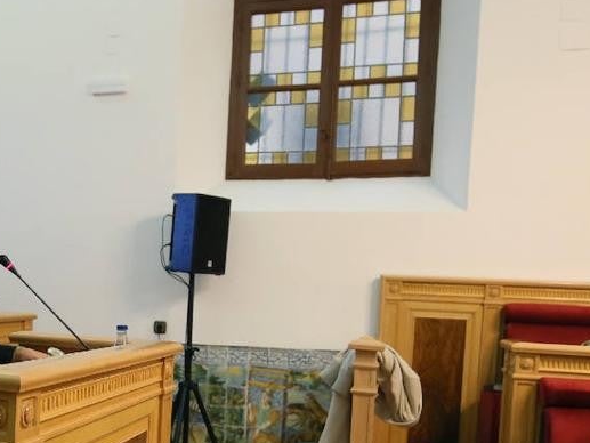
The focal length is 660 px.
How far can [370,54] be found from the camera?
4448mm

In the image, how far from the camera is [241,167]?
441 centimetres

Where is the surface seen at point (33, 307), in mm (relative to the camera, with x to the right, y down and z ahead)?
(-1786, 586, 4233)

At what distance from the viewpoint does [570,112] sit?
13.3 ft

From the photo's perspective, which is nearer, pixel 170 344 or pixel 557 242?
pixel 170 344

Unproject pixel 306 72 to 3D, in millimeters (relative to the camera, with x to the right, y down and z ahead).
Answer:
(44, -970, 4481)

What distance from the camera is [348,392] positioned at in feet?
9.82

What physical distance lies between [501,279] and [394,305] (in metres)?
0.59

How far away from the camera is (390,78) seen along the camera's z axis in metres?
4.41

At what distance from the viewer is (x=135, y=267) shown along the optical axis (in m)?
4.10

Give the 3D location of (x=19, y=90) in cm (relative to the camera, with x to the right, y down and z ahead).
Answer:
(-187, -90, 427)

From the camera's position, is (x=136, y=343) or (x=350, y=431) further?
(x=350, y=431)

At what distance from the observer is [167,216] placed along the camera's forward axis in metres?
4.12

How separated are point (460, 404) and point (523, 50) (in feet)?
6.60

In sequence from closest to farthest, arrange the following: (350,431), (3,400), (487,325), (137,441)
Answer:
(3,400) < (137,441) < (350,431) < (487,325)

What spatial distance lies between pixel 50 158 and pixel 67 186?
23cm

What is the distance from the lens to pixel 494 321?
3914 millimetres

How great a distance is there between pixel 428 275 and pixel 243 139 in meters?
1.46

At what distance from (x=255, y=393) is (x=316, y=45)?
2275 mm

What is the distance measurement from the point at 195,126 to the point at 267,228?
886 millimetres

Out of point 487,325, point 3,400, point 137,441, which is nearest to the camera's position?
point 3,400

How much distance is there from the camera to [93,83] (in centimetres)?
420

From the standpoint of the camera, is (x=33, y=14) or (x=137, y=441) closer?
(x=137, y=441)
